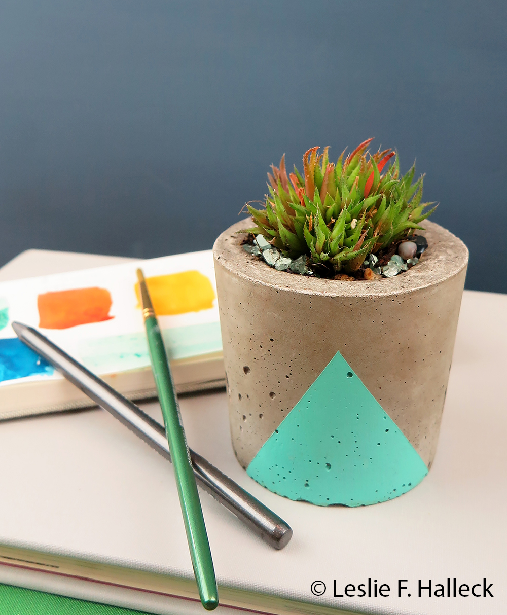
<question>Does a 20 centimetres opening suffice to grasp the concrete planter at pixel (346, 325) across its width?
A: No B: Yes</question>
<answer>B: Yes</answer>
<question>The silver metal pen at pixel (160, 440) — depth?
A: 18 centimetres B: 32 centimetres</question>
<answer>B: 32 centimetres</answer>
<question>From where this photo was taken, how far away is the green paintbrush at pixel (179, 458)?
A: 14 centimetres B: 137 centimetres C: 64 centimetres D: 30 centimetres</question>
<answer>D: 30 centimetres</answer>
